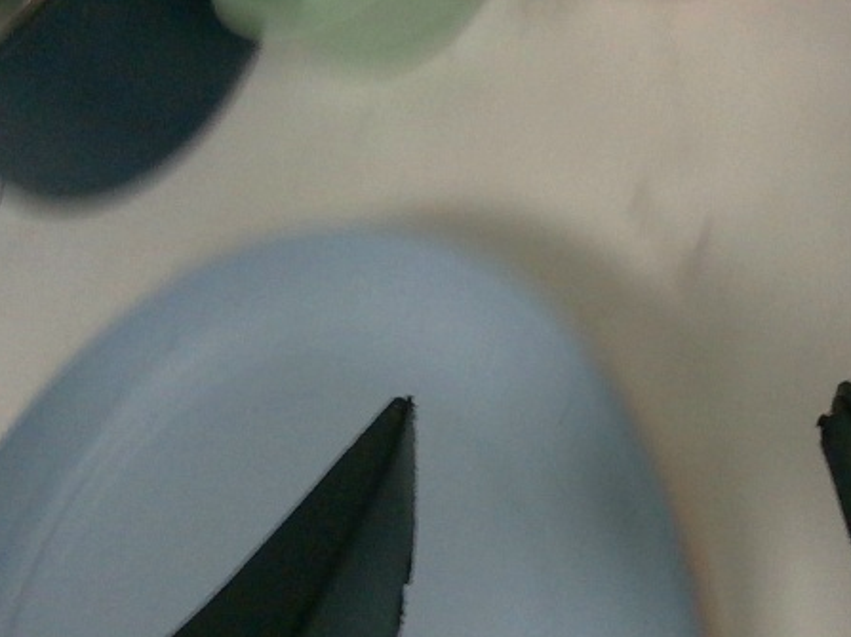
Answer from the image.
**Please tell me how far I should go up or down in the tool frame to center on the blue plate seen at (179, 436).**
down 11.3 cm

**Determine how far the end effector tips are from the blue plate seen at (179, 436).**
about 19.8 cm

